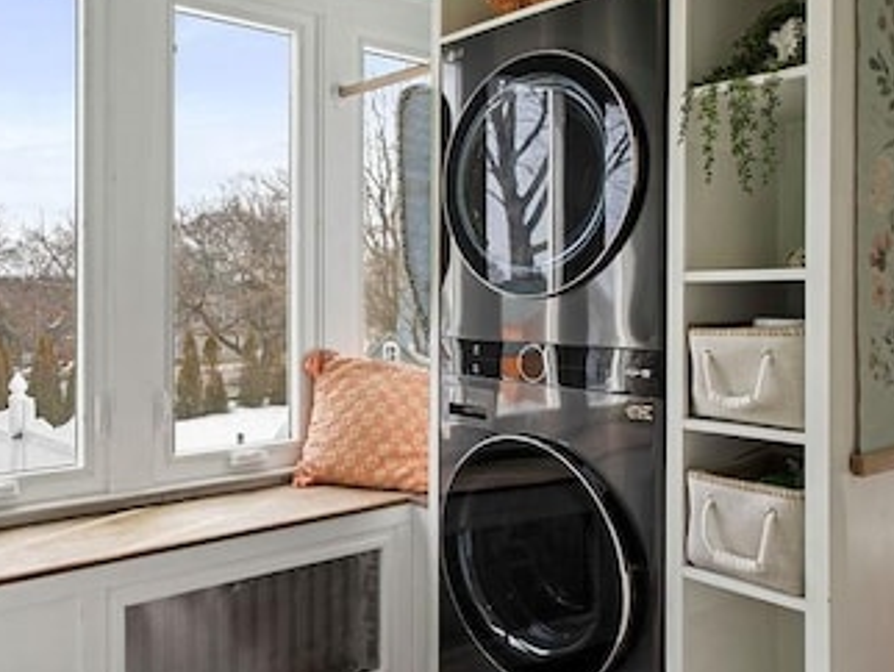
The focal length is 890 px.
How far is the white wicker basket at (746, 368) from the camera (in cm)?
178.6
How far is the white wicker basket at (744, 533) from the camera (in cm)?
179.0
